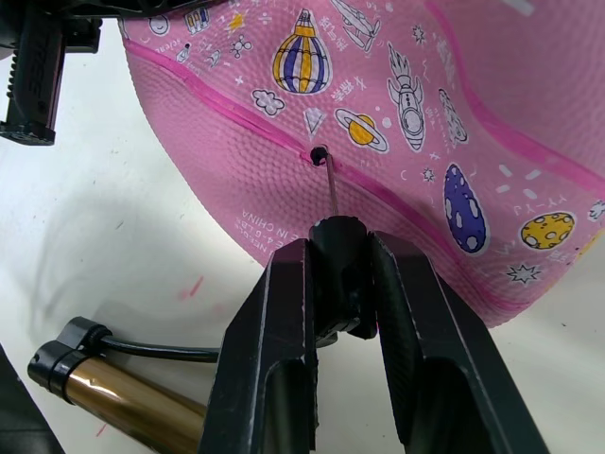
Looking at this photo, what's the depth of the spot at column 174, row 22 (inches)? Tell me briefly. -> Close to 5.1 in.
Which of the spot at column 238, row 235 and the spot at column 125, row 275 is at the front, depth-wise? Tell me briefly. -> It's the spot at column 238, row 235.
Which is closer to where the photo was taken from, the spot at column 186, row 52 or the spot at column 58, row 236? Tell me briefly. -> The spot at column 186, row 52 sits closer.
Depth of the spot at column 287, row 126 from the viewer (inches)? Tell me briefly. -> Close to 4.8 in.
What's the z-distance of the spot at column 218, row 152 from the camera (inches)? Tell me briefly. -> It's about 5.2 in away.
Compute the norm of the vector from the spot at column 125, row 275 to the spot at column 238, row 235. Measure in inches. Tell me briefly. -> Around 6.3 in, point to point.
